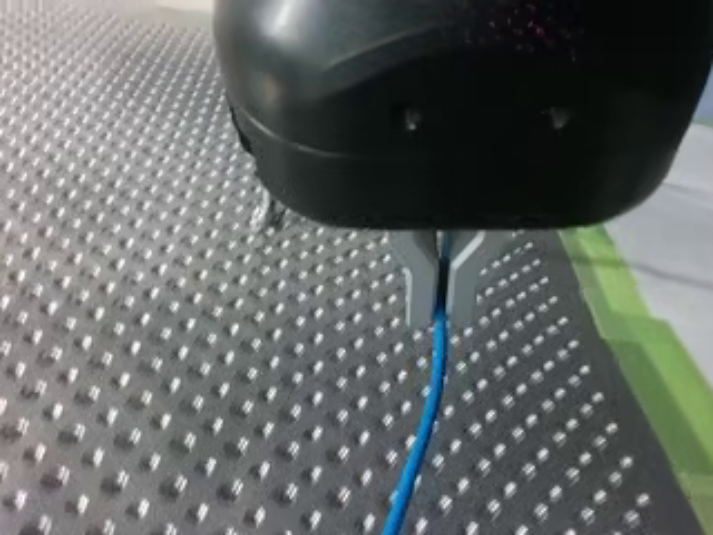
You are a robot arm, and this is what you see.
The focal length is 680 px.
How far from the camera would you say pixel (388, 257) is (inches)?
about 15.7 inches
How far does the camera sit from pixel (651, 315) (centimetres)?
about 40.2 centimetres
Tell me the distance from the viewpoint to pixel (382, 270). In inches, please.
about 15.2 inches
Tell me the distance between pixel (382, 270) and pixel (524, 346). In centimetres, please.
about 9.0 centimetres
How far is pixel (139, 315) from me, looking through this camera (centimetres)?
about 31.7 centimetres
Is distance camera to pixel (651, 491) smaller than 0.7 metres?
yep
